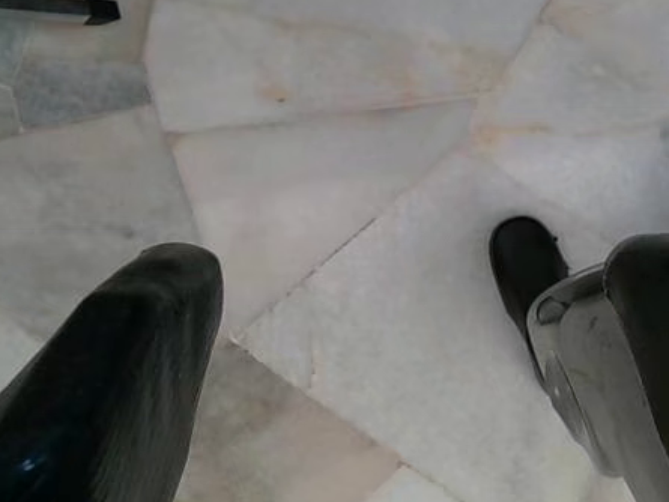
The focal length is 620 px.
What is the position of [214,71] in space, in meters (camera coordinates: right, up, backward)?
(-0.130, 0.196, -0.668)

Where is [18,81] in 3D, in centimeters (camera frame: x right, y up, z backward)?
(-36.4, 19.6, -72.2)

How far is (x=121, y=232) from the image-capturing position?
2.343 ft

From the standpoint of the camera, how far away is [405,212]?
638 millimetres

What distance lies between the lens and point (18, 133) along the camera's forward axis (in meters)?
0.729

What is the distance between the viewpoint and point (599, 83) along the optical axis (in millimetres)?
587

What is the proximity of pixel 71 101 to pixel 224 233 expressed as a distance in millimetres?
235

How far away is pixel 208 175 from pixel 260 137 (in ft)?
0.240

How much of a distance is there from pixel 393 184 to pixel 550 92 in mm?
184

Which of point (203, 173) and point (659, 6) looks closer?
point (659, 6)

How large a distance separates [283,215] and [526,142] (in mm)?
267

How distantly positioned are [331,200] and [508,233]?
188 mm

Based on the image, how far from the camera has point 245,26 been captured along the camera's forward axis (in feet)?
2.149

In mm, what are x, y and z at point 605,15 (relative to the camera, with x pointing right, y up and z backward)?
(267, 233, -578)

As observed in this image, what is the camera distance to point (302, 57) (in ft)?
2.116

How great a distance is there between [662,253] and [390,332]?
574 millimetres

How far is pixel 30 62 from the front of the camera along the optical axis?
2.349 feet

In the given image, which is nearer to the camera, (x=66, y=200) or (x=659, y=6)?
(x=659, y=6)

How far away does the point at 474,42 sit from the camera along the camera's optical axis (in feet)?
1.988

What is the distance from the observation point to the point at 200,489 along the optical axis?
2.371 ft

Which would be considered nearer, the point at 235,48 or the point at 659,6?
the point at 659,6
